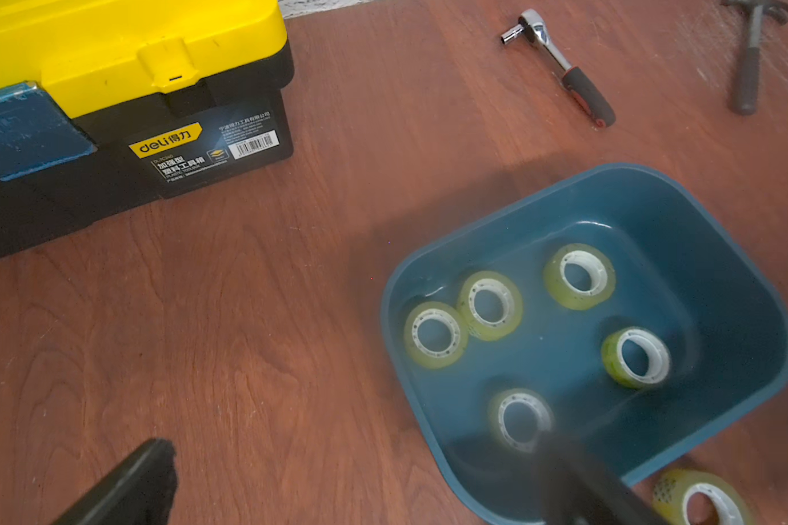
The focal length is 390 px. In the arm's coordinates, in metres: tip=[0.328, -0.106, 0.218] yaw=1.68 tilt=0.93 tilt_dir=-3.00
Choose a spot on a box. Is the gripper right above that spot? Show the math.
Box: at (744, 329)
Spot straight below the gripper: (371, 438)
Offset right in the image ≈ 0.257 m
Offset up in the image ≈ 0.061 m
Image right, in the arm's axes = (cos(yaw), sin(yaw)) = (cos(1.68), sin(1.68)) = (-0.109, 0.994)
Image up, in the arm's axes = (-sin(yaw), cos(yaw)) = (-0.994, -0.109)
Move = offset right * image right + offset up * image up = 0.257 * (-0.109, 0.994) + 0.061 * (-0.994, -0.109) = (-0.089, 0.249) m
Target = tip + move = (0.328, -0.106) + (-0.089, 0.249) = (0.239, 0.143) m
Distance to move = sqrt((-0.089)^2 + 0.249^2) = 0.264 m
Lined up (within 0.02 m)? 0.264 >= 0.02, so no
